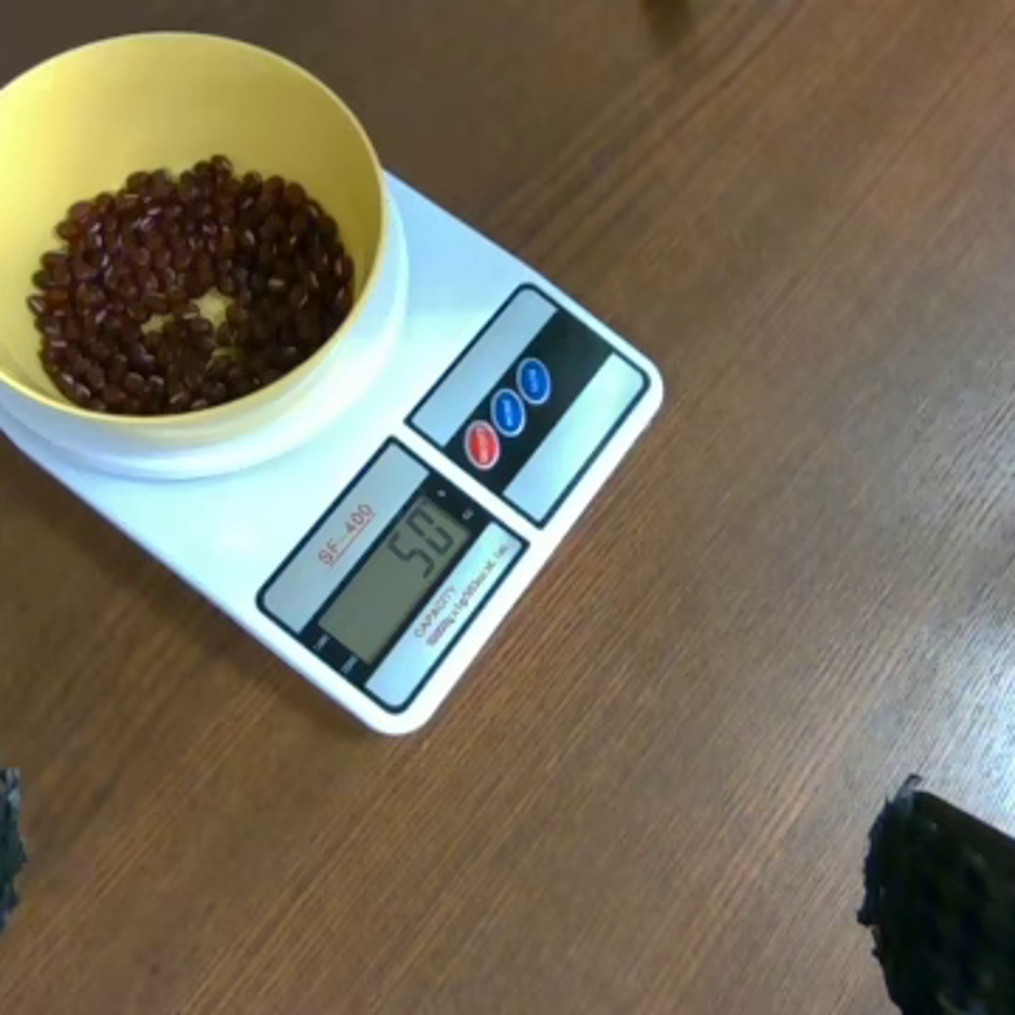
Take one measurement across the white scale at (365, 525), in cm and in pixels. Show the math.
True size ≈ 15.3 cm
Opposite edges: (174, 571), (450, 215)
Size in the image = sqrt((450 - 174)^2 + (571 - 215)^2) = 450 px
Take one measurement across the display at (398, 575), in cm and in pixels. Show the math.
True size ≈ 5.1 cm
Opposite edges: (345, 643), (446, 514)
Size in the image = sqrt((446 - 345)^2 + (643 - 514)^2) = 164 px
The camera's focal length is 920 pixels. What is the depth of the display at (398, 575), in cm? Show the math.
Depth = focal length * true size / size in the image = 920 * 5.1 / 164 = 28.6 cm
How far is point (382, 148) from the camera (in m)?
0.355
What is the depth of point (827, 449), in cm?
32.5
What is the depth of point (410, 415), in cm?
29.5
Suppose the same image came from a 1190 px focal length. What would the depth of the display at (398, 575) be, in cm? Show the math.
Depth = focal length * true size / size in the image = 1190 * 5.1 / 164 = 37.0 cm
